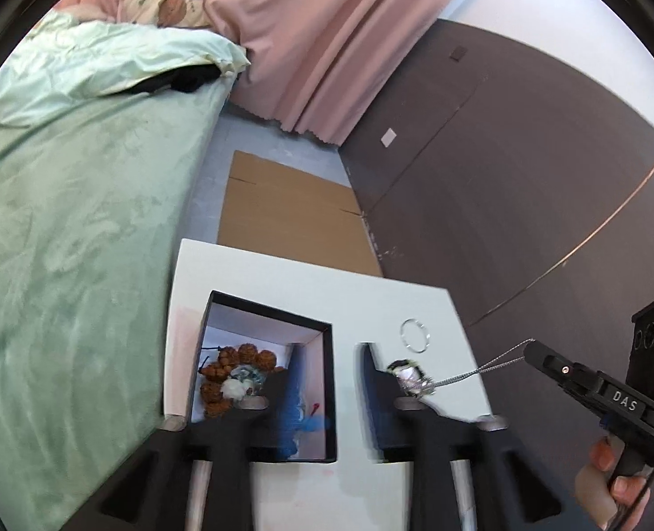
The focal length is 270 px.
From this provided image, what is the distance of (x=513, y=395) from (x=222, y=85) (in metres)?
1.168

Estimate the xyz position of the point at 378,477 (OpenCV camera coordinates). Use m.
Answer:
(0.051, 0.209, 0.207)

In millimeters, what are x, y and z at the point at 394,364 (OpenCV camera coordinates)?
(81, 119, 308)

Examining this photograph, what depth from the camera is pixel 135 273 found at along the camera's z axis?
217 mm

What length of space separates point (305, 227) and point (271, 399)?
3.395 feet

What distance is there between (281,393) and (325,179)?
1437 mm

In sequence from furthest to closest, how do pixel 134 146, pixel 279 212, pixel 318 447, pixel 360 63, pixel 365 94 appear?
pixel 365 94 → pixel 360 63 → pixel 279 212 → pixel 134 146 → pixel 318 447

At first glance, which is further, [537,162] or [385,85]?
[385,85]

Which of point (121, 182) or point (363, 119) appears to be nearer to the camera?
point (121, 182)

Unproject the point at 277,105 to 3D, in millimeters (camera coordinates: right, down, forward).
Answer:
(-284, -935, 1376)

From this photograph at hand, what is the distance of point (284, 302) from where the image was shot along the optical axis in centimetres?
28.8

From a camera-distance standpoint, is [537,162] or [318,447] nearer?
[318,447]

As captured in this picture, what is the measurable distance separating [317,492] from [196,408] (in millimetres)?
127

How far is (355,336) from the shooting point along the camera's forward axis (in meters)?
0.308

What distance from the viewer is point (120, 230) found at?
22.7 centimetres

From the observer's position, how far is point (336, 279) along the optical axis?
34.9 centimetres

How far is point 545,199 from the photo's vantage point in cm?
58.5

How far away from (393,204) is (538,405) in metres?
0.974

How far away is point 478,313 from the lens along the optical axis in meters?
0.731

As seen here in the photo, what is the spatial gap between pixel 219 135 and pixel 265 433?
56.92 inches

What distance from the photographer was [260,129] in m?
1.435

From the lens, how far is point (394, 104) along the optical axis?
127.6cm

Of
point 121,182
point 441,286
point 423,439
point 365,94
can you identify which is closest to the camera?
point 423,439
